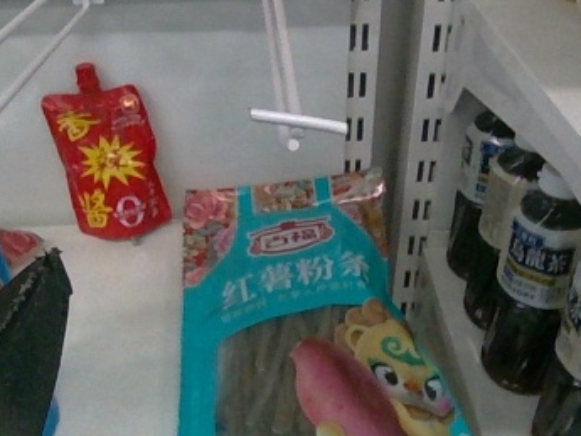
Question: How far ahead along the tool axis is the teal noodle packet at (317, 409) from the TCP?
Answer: 21.5 centimetres.

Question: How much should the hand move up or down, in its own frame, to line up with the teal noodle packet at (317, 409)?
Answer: Down by 31.1 centimetres.

